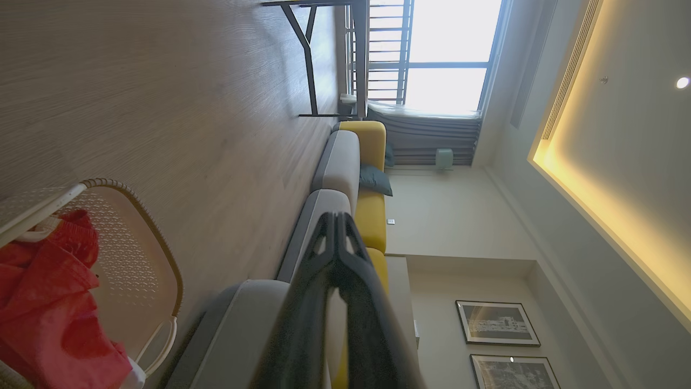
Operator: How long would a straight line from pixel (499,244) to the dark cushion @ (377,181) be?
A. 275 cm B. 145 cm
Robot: B
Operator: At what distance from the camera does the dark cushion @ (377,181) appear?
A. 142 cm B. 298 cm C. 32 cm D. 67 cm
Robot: B
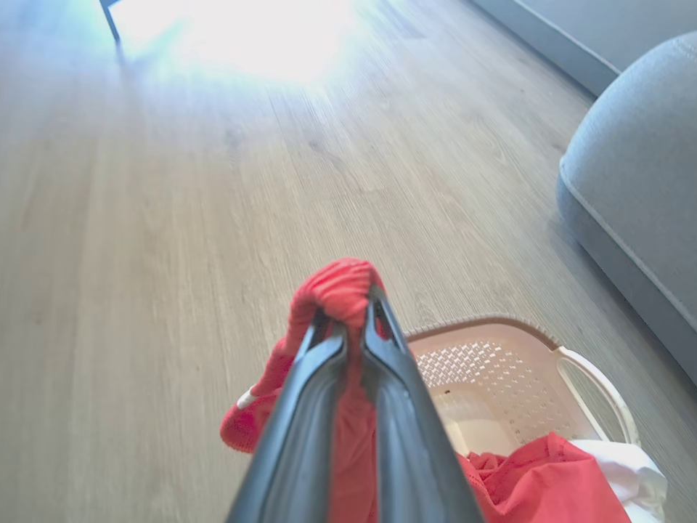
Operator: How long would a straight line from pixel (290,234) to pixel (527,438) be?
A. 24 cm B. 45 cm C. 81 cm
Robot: B
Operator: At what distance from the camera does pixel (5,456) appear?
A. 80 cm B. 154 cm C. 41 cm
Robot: C
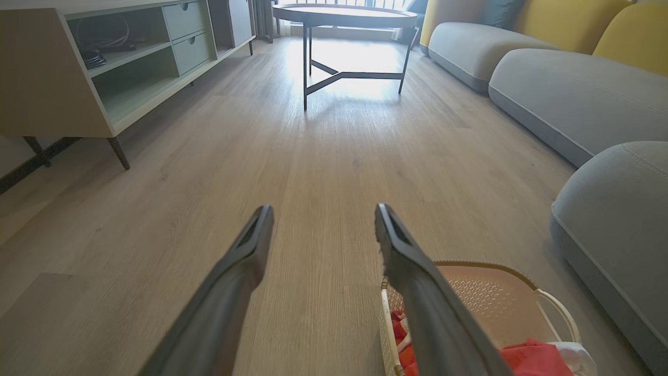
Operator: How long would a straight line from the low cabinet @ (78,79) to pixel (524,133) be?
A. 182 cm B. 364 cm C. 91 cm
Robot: A
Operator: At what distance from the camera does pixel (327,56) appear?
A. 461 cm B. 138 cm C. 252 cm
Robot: C
